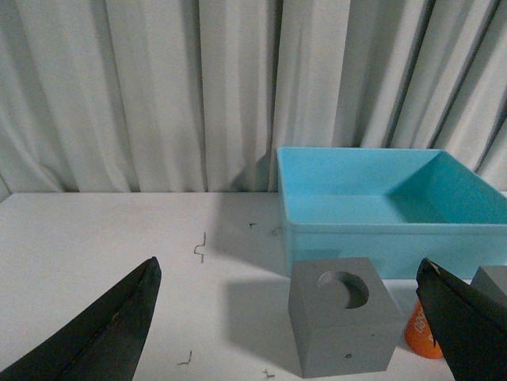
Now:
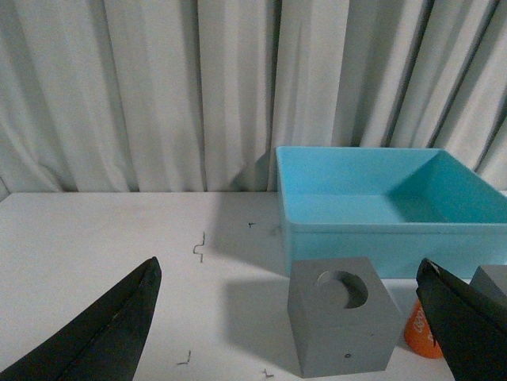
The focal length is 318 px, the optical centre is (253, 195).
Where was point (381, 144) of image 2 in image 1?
[381, 145]
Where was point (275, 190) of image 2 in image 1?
[276, 191]
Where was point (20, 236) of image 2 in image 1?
[20, 236]
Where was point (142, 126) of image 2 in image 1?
[143, 126]
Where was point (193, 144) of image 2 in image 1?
[194, 145]
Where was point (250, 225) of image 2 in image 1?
[251, 225]
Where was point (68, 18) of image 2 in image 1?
[70, 18]
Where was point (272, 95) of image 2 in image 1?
[273, 96]
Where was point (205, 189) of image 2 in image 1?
[206, 189]
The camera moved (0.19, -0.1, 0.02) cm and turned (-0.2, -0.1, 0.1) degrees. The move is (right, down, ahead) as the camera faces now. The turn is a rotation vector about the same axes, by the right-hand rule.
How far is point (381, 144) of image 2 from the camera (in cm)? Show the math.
In image 1: (381, 145)
Lens distortion: small
Without the rotation = (381, 145) rotated by (0.2, 0.1, -0.1) degrees = (382, 144)
Disparity in x = 382 - 381 = 1 px, too small to triangulate
Estimated depth ≈ 59.0 cm
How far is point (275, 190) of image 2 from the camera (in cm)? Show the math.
In image 1: (276, 191)
Lens distortion: small
Without the rotation = (276, 191) rotated by (0.2, 0.1, -0.1) degrees = (277, 190)
Disparity in x = 277 - 275 = 2 px, too small to triangulate
Estimated depth ≈ 62.6 cm
